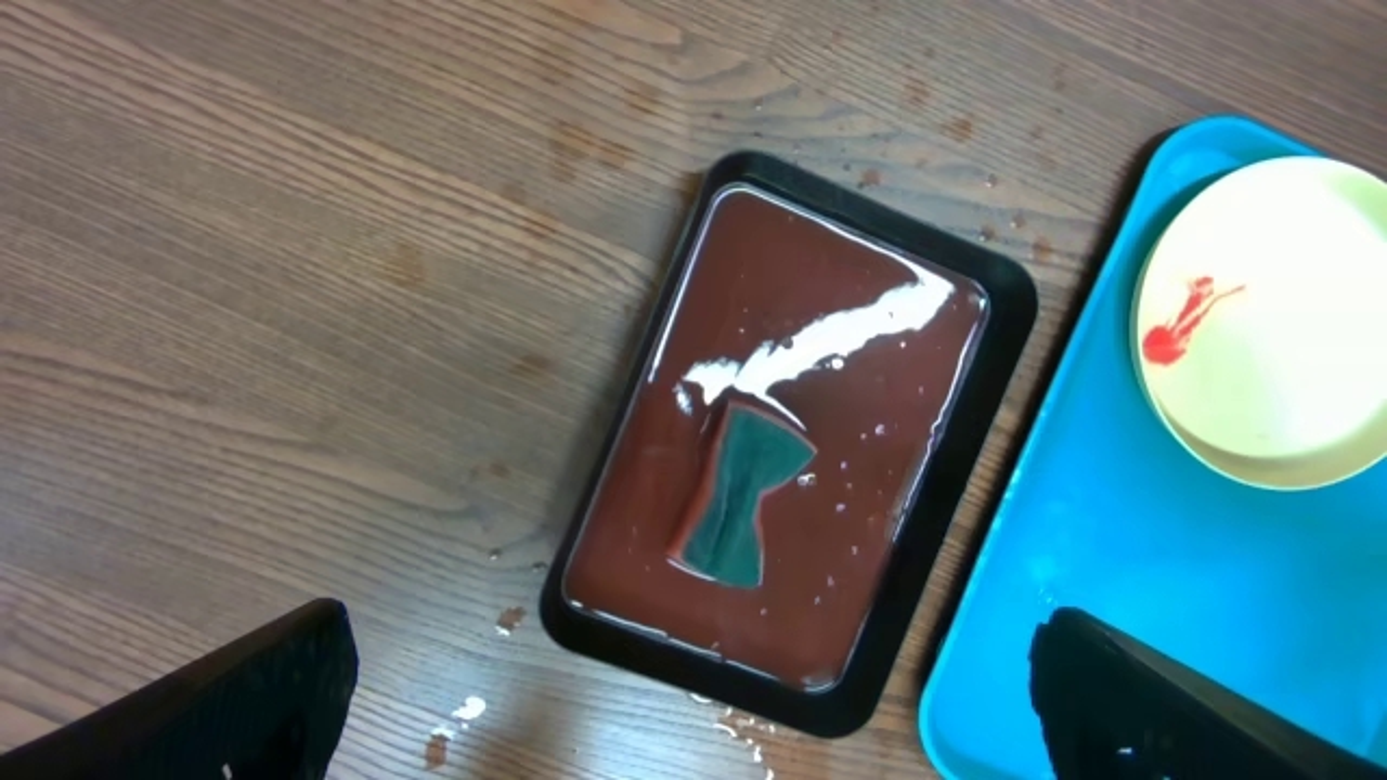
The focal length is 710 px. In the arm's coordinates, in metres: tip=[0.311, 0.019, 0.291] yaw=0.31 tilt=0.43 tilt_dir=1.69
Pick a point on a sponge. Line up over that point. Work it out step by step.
Sponge: pixel (763, 451)
Where the gripper would land: (647, 431)
Error right in the image ≈ 0.065 m
Error up in the image ≈ -0.011 m
Image right, in the arm's axes = (cos(yaw), sin(yaw)) = (cos(0.31), sin(0.31)) = (0.952, 0.305)
Image up, in the arm's axes = (-sin(yaw), cos(yaw)) = (-0.305, 0.952)
Move = error right * image right + error up * image up = 0.065 * (0.952, 0.305) + (-0.011) * (-0.305, 0.952) = (0.065, 0.009) m
Target = tip + move = (0.311, 0.019) + (0.065, 0.009) = (0.376, 0.028) m
Distance to move = sqrt(0.065^2 + 0.009^2) = 0.066 m
Lined up already (within 0.02 m)? 0.066 >= 0.02, so no
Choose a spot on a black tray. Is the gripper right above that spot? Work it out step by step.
Black tray: pixel (831, 711)
Where the gripper would land: (647, 431)
Error right in the image ≈ 0.103 m
Error up in the image ≈ -0.156 m
Image right, in the arm's axes = (cos(yaw), sin(yaw)) = (cos(0.31), sin(0.31)) = (0.952, 0.305)
Image up, in the arm's axes = (-sin(yaw), cos(yaw)) = (-0.305, 0.952)
Move = error right * image right + error up * image up = 0.103 * (0.952, 0.305) + (-0.156) * (-0.305, 0.952) = (0.146, -0.117) m
Target = tip + move = (0.311, 0.019) + (0.146, -0.117) = (0.457, -0.098) m
Distance to move = sqrt(0.146^2 + (-0.117)^2) = 0.187 m
Lined up (within 0.02 m)? 0.187 >= 0.02, so no
